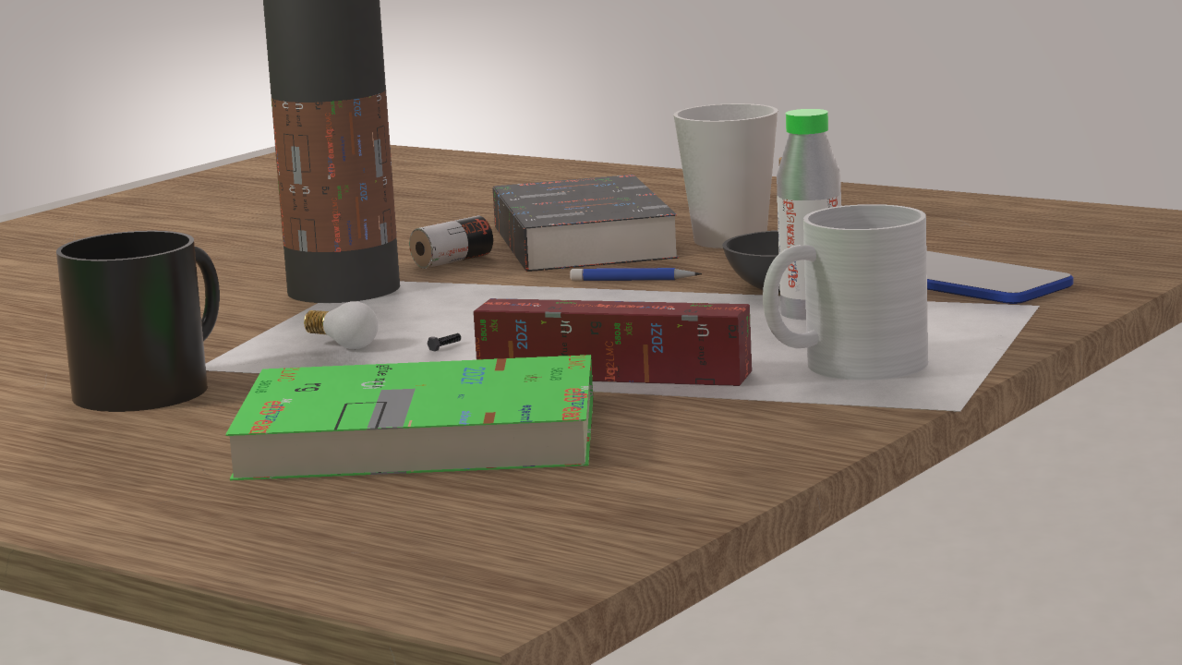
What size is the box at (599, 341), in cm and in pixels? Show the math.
Actual size ≈ 18.5 cm
Endpoints: (475, 339), (750, 345)
Size in pixels = √((750 - 475)² + (345 - 339)²) = 275 px
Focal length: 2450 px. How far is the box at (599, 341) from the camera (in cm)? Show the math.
Distance = focal length × actual size / size in pixels = 2450 × 18.5 / 275 = 164.8 cm
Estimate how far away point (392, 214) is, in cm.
189.3
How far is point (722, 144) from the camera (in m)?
1.959
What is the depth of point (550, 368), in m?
1.551
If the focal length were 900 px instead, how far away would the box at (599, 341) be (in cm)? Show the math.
Distance = focal length × actual size / size in pixels = 900 × 18.5 / 275 = 60.5 cm
